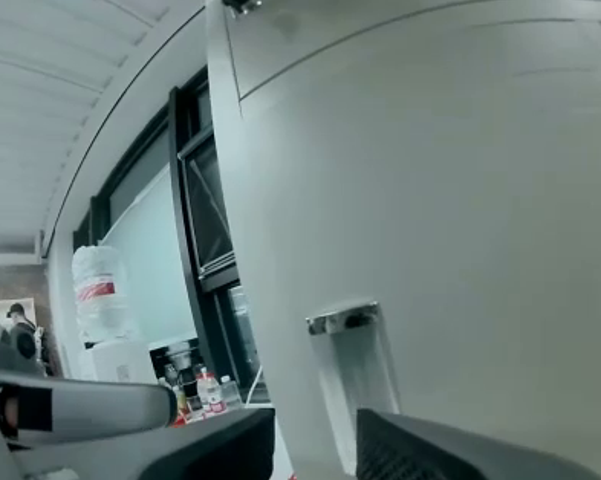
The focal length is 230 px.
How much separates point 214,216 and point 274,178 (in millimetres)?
1377

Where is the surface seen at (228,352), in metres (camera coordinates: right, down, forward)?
(-0.413, 0.612, 1.159)

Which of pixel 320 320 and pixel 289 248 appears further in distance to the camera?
pixel 289 248

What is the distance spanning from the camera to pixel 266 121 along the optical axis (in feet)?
0.55

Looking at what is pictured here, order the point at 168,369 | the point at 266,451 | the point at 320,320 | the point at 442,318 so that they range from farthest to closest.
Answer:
the point at 168,369 → the point at 320,320 → the point at 442,318 → the point at 266,451

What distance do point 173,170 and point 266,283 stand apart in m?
1.53

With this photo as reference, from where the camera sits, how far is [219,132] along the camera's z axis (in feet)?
0.62

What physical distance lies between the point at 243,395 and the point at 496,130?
1366 millimetres

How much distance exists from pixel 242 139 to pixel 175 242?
1.49m

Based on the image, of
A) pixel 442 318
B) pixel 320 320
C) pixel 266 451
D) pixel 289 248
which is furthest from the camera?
pixel 289 248

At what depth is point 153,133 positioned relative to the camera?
1.88 meters

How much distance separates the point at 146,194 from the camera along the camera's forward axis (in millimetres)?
1724

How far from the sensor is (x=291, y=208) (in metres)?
0.14

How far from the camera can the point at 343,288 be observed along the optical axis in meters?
0.12

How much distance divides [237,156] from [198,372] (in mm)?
1363

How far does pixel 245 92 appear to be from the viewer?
18.4 cm

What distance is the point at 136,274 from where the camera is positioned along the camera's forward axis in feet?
5.54

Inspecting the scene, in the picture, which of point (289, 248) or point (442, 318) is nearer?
point (442, 318)

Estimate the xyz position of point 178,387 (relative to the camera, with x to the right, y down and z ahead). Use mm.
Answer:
(-685, 763, 1004)

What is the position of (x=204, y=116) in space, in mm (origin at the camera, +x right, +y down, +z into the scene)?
(-719, -952, 1671)

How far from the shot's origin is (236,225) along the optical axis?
0.17 metres

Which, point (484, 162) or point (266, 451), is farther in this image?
point (484, 162)

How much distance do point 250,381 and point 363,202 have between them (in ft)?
4.55
